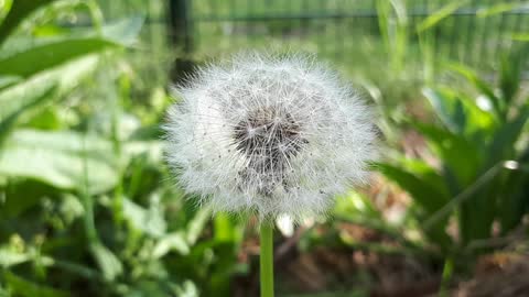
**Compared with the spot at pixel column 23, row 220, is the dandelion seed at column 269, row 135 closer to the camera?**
Yes.

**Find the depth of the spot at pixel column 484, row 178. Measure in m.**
The depth is 0.312 m.

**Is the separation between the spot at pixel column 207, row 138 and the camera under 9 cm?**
No.

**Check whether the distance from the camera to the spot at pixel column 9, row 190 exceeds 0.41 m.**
No.

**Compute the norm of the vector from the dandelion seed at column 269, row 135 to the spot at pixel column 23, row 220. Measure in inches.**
They're about 5.2 in apart.

